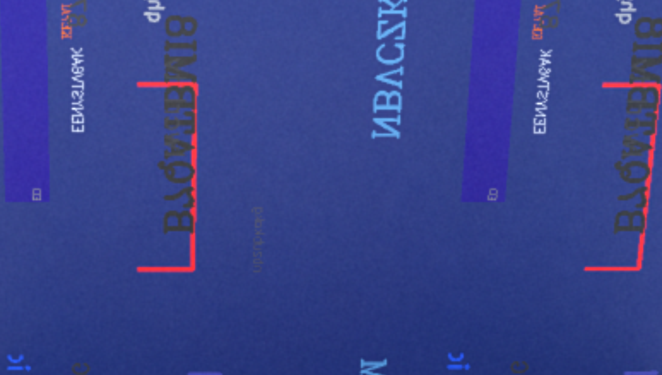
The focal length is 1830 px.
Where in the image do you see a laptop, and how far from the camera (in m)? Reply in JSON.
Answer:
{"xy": [319, 298], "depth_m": 0.742}

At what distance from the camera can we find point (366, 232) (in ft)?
2.409

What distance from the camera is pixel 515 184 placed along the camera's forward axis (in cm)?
73.4

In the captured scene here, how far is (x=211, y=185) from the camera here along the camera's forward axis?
2.364ft

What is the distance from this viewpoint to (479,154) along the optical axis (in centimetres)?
72.8

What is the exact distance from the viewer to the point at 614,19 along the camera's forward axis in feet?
2.347

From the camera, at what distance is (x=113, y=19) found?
2.277 ft

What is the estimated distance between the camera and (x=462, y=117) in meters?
0.722

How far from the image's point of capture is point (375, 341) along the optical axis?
75.1 centimetres
